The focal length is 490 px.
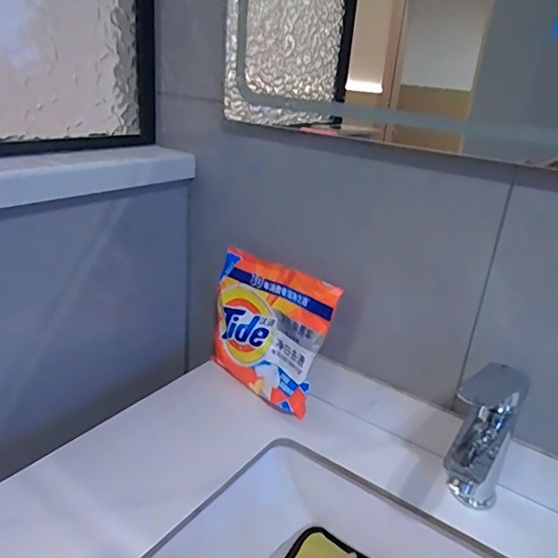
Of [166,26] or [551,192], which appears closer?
[551,192]

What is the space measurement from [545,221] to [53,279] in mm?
567

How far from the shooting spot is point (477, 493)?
0.544m

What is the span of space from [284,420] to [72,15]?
0.582 metres

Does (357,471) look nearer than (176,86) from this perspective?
Yes

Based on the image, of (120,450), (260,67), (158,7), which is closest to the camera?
(120,450)

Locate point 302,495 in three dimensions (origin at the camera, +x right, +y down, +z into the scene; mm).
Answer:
(29, 268, 613)

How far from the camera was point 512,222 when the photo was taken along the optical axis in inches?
19.73

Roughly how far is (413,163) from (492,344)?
0.710 ft

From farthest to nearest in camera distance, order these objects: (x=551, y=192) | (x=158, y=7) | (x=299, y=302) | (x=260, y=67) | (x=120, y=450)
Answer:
1. (x=260, y=67)
2. (x=158, y=7)
3. (x=299, y=302)
4. (x=120, y=450)
5. (x=551, y=192)

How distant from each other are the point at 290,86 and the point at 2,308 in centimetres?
70.2

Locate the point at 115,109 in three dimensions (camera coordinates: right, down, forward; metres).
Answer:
(-0.231, -0.239, 0.698)

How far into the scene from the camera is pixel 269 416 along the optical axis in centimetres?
64.9

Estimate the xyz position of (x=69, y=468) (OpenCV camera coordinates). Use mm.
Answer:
(-226, 205, 533)

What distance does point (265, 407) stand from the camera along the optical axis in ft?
2.169

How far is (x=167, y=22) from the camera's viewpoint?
704mm

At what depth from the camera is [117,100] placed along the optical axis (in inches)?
27.28

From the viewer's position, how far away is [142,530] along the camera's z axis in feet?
1.556

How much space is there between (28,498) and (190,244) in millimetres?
395

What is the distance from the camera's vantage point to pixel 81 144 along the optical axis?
666 mm

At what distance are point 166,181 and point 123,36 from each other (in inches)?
8.41

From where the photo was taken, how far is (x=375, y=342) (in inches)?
25.19

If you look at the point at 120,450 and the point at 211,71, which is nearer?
the point at 120,450
